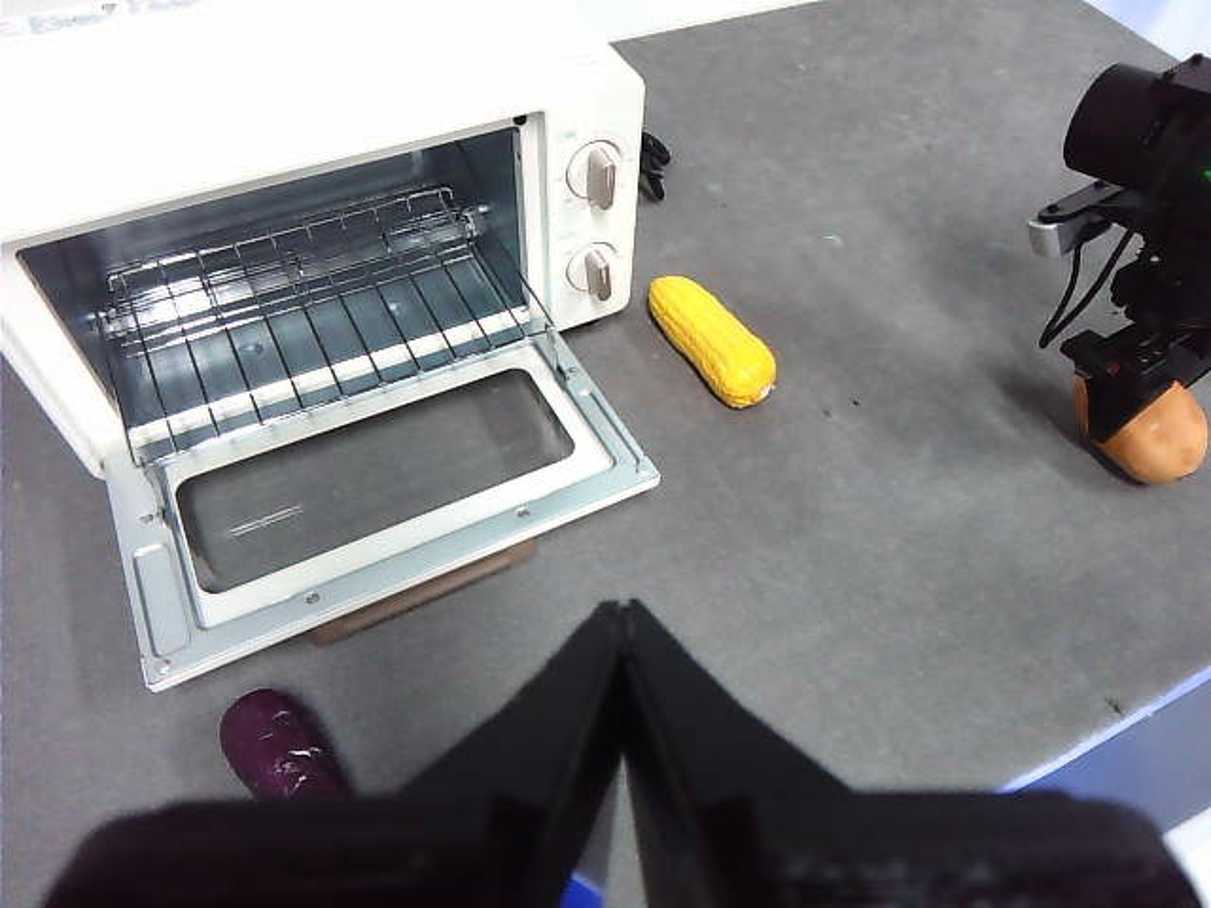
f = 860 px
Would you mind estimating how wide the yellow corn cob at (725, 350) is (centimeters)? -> 4.4 centimeters.
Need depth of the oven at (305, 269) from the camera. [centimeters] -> 61.8 centimeters.
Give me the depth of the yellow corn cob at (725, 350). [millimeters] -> 588 millimeters.
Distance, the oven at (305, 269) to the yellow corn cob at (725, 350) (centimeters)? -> 30.5 centimeters.
